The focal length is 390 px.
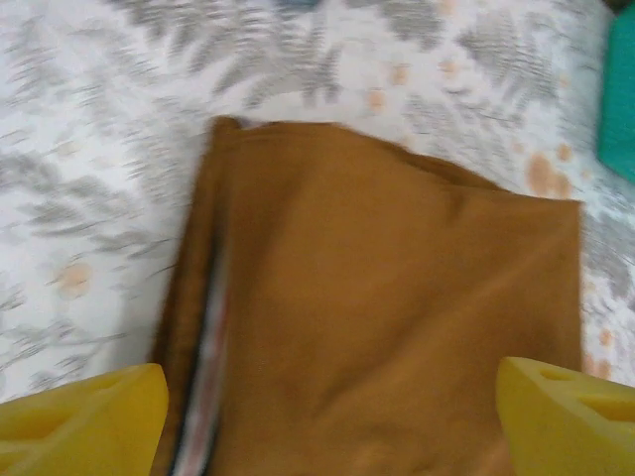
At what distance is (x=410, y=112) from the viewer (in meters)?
0.32

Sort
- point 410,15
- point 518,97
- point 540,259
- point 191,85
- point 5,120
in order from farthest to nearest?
point 518,97
point 410,15
point 540,259
point 191,85
point 5,120

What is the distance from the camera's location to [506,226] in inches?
10.45

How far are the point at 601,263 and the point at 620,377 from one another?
139 millimetres

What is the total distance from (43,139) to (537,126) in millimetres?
430

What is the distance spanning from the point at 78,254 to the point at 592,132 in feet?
1.76

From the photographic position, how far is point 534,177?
39.6 cm

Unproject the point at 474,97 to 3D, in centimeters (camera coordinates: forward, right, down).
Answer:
(35.8, 14.4, -13.2)

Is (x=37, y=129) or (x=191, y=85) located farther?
(x=191, y=85)

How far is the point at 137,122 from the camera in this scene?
220 millimetres

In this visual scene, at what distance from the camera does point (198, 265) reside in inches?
7.47

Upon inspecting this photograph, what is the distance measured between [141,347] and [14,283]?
0.07 m

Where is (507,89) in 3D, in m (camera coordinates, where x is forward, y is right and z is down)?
(0.382, 0.186, -0.149)

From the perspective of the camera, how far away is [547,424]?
73 mm

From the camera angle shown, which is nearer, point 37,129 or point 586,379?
point 586,379

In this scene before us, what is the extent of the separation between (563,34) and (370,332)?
1.452 ft

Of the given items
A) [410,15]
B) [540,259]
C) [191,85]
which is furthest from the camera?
[410,15]

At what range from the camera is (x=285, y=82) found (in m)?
0.27

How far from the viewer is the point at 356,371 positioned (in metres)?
0.20

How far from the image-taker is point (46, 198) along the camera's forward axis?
0.647 feet

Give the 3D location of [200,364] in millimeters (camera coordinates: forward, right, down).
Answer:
(181, -56, 59)

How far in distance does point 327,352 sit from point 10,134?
193 mm

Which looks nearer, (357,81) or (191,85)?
(191,85)
